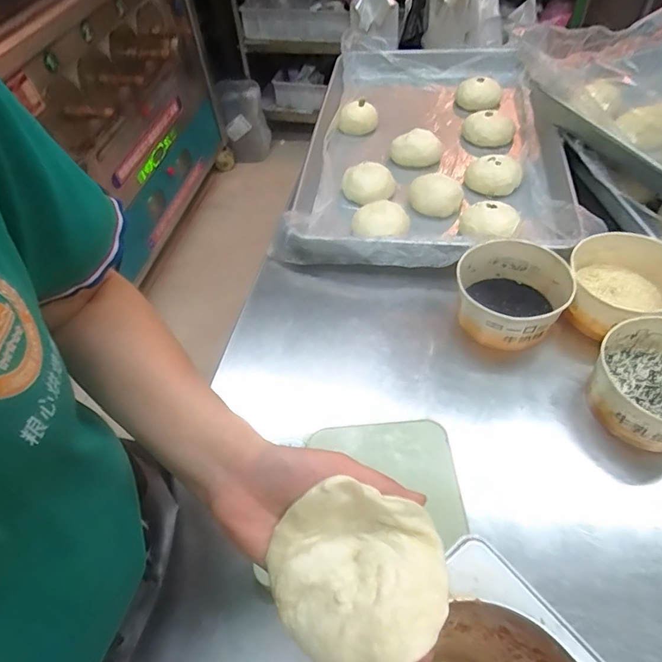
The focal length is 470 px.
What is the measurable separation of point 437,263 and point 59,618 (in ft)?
1.772

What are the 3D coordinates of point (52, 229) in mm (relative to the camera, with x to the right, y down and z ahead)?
(-164, -59, 281)

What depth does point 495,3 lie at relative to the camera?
204.1 centimetres

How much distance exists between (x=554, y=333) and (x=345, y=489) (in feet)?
1.416

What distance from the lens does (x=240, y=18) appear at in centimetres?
239.8

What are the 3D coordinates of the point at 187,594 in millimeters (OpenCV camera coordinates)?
(-133, 244, 426)

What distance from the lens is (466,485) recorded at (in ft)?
1.554

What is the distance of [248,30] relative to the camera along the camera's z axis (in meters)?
2.378

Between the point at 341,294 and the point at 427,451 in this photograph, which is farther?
the point at 341,294

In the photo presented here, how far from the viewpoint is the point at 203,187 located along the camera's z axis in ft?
8.538

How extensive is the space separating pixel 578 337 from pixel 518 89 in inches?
23.57

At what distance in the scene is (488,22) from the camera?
2110 millimetres

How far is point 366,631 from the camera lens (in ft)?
0.779

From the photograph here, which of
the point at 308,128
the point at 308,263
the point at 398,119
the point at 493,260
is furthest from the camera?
the point at 308,128

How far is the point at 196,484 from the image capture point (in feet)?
0.956

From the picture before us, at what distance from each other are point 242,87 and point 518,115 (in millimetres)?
2121

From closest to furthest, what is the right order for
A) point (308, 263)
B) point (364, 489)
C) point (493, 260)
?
point (364, 489) < point (493, 260) < point (308, 263)

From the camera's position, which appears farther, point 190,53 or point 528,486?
point 190,53

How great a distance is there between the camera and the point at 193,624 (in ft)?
1.335

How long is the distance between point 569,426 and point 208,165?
2409 mm

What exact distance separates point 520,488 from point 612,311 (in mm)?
226

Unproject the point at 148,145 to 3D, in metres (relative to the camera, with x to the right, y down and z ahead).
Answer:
(-0.711, -0.722, 1.877)

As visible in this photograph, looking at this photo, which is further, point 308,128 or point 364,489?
point 308,128
